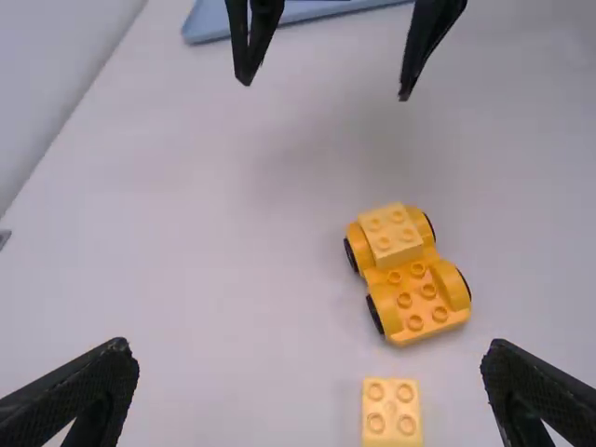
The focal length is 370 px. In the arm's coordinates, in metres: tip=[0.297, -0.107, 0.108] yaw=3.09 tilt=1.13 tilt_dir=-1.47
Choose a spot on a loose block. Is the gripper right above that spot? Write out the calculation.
Loose block: at (392, 412)
Where the gripper would land: (383, 430)
Gap right in the image ≈ 0.006 m
Gap up in the image ≈ 0.008 m
Image right, in the arm's axes = (cos(yaw), sin(yaw)) = (cos(3.09), sin(3.09)) = (-0.999, 0.052)
Image up, in the arm's axes = (-sin(yaw), cos(yaw)) = (-0.052, -0.999)
Move = gap right × image right + gap up × image up = 0.006 × (-0.999, 0.052) + 0.008 × (-0.052, -0.999) = (-0.006, -0.008) m
Goal = tip + move = (0.297, -0.107) + (-0.006, -0.008) = (0.291, -0.115) m
Length of the move = √((-0.006)² + (-0.008)²) = 0.010 m
Lined up (within 0.02 m)? 0.010 < 0.02, so yes
